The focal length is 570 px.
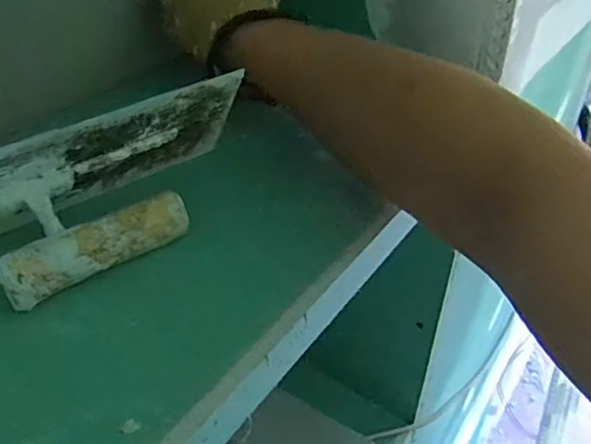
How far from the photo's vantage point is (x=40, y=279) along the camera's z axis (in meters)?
0.295

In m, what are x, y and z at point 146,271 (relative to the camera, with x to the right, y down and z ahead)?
(-0.104, 0.033, 0.388)

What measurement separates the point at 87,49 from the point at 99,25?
0.080 ft

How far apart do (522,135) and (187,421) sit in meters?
0.210

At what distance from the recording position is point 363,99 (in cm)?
36.7

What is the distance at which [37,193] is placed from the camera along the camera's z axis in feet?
1.037

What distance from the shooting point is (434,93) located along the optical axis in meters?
0.328

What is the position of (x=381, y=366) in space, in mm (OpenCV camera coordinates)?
(111, 190, 803)

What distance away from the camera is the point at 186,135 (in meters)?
0.396

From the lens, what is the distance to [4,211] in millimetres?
315

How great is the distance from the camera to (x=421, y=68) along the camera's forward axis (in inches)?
13.38

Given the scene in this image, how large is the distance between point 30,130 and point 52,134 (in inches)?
8.18

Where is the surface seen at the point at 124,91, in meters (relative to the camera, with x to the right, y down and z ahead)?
(-0.167, -0.127, 0.534)

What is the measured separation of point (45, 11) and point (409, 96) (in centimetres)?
32.4

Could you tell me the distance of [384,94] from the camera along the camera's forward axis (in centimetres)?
35.6

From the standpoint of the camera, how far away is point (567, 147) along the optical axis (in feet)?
0.934

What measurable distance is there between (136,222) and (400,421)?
1.878 feet
